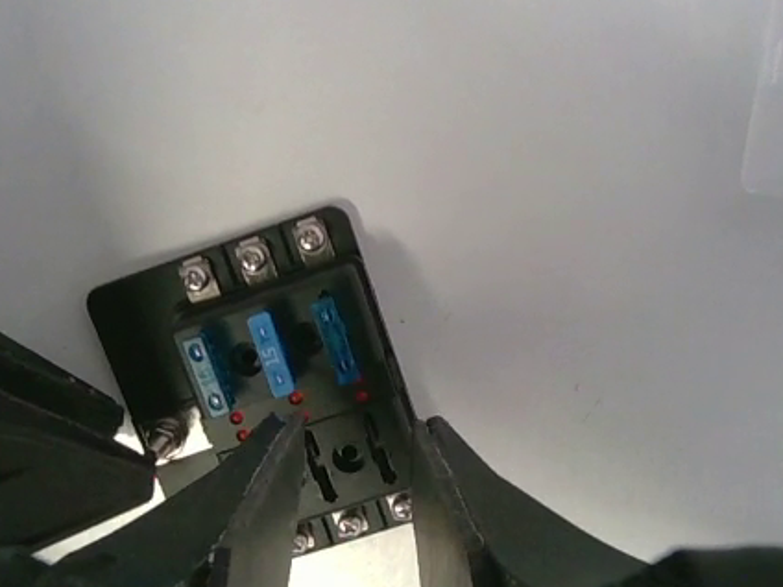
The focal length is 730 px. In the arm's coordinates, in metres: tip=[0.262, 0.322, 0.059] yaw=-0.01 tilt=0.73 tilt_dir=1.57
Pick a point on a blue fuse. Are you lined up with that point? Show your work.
Blue fuse: at (272, 355)
Going straight down, the gripper lands at: (348, 400)
Offset right in the image ≈ -0.017 m
Offset up in the image ≈ 0.012 m
Image right, in the arm's axes = (cos(yaw), sin(yaw)) = (cos(-0.01), sin(-0.01)) = (1.000, -0.010)
Image up, in the arm's axes = (-sin(yaw), cos(yaw)) = (0.010, 1.000)
Move = offset right × image right + offset up × image up = -0.017 × (1.000, -0.010) + 0.012 × (0.010, 1.000) = (-0.017, 0.012) m
New position = tip + move = (0.262, 0.322) + (-0.017, 0.012) = (0.245, 0.334) m
Distance to move = √((-0.017)² + 0.012²) = 0.021 m
Lined up (within 0.02 m)? 0.021 ≥ 0.02, so no
